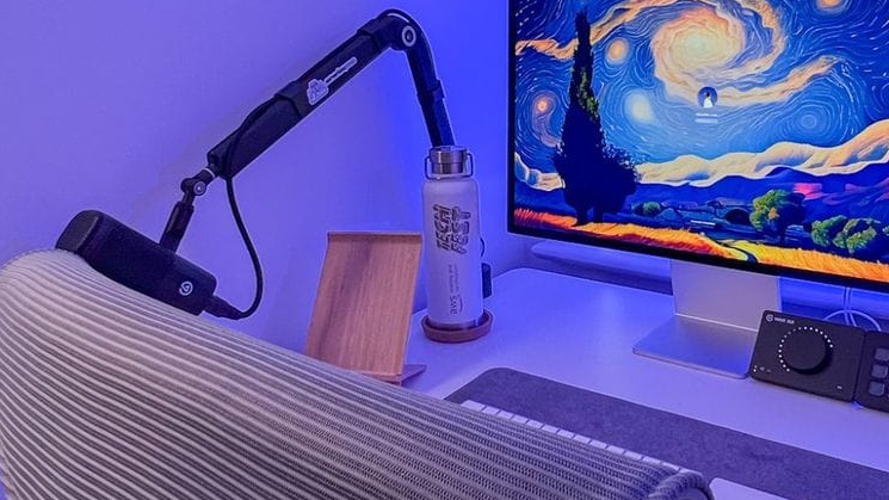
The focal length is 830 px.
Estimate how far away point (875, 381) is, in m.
0.894
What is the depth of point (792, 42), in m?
0.911
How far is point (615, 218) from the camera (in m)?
1.058
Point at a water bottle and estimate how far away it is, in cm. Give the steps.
Position in the image: (452, 245)
Edges: (450, 144), (455, 340)
Apparent span = √((455 - 450)² + (340 - 144)²) = 196 px
Physical span ≈ 25.8 cm
Depth = focal length · physical span / apparent span = 830 · 25.8 / 196 = 109.3 cm
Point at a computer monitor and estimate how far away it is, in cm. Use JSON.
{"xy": [767, 122], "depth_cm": 93.5}
